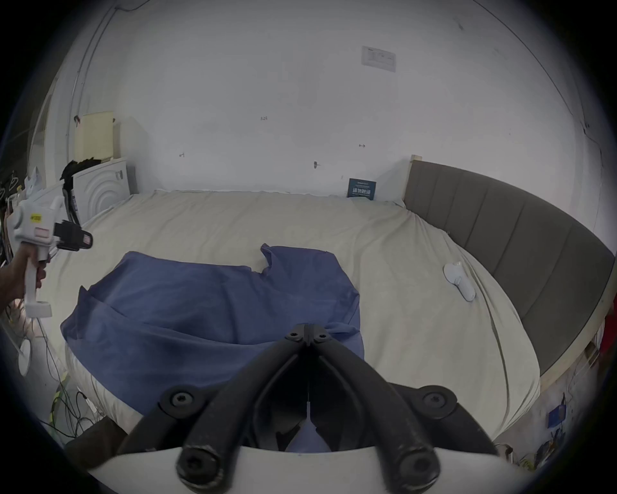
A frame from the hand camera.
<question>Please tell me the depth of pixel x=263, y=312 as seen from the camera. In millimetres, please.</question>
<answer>280 millimetres</answer>
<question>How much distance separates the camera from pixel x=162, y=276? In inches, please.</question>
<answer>12 inches</answer>
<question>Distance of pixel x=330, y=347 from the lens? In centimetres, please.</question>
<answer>8 centimetres</answer>
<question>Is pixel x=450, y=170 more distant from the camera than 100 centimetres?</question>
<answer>no</answer>
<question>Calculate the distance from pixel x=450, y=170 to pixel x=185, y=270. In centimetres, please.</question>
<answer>96 centimetres</answer>
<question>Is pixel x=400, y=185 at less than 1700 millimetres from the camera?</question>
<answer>yes</answer>
